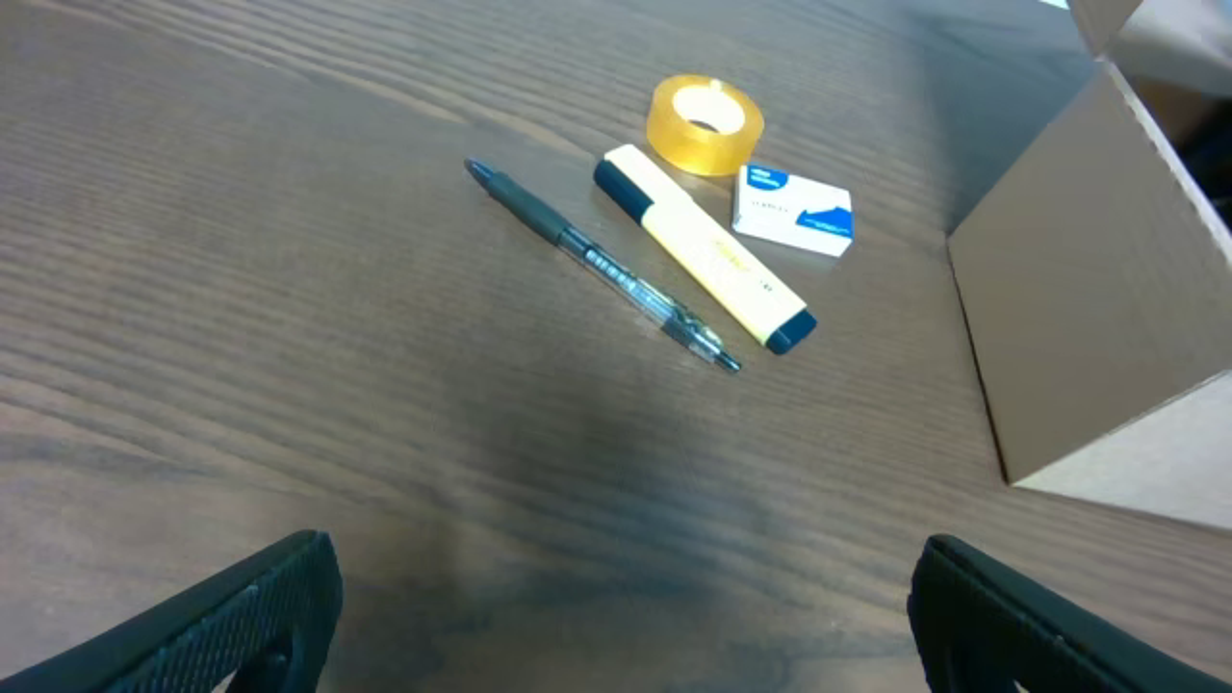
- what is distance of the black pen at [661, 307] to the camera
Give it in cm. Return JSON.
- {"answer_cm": 24.5}
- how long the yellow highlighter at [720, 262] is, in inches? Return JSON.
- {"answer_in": 4.5}
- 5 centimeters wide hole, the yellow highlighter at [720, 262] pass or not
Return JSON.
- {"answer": true}
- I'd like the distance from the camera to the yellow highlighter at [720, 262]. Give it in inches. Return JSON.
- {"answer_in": 10.0}
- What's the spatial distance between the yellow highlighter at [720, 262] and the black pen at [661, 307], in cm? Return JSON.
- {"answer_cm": 3.3}
